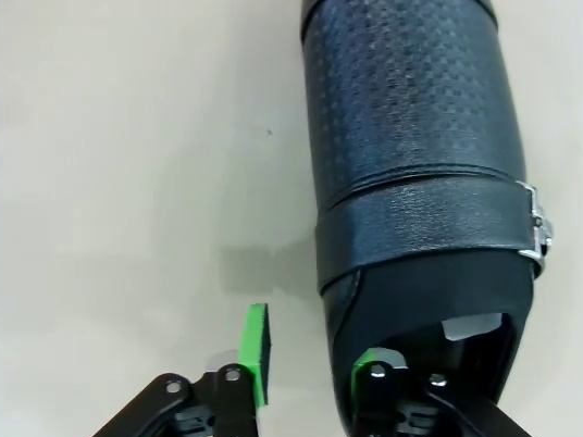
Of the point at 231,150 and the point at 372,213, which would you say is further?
the point at 231,150

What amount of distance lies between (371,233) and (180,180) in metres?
0.113

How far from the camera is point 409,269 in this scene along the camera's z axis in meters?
0.102

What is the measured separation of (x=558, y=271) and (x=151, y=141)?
0.237 m

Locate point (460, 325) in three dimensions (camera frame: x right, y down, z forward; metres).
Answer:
(0.060, 0.038, 0.128)

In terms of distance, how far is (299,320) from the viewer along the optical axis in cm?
21.1

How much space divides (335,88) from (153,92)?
9.6 cm

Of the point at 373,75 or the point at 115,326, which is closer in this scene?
the point at 373,75

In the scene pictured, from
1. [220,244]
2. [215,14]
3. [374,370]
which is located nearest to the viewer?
[374,370]

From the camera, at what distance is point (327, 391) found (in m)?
0.228

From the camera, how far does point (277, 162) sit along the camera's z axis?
0.183m

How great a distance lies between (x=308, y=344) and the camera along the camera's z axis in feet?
0.709

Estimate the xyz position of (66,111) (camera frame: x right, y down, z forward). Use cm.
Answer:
(-11.7, -5.6, 17.8)

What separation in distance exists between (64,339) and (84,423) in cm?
8.8

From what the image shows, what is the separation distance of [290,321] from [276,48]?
14.0cm

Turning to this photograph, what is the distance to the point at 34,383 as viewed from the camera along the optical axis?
245mm

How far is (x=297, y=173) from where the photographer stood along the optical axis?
7.28 inches

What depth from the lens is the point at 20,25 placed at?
16.3cm

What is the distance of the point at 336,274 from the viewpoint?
116 mm

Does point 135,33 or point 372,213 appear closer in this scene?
point 372,213

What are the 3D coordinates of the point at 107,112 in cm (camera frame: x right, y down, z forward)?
(-9.2, -5.3, 17.8)

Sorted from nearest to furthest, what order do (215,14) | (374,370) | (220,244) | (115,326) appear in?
(374,370), (215,14), (220,244), (115,326)

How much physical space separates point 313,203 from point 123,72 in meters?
0.114
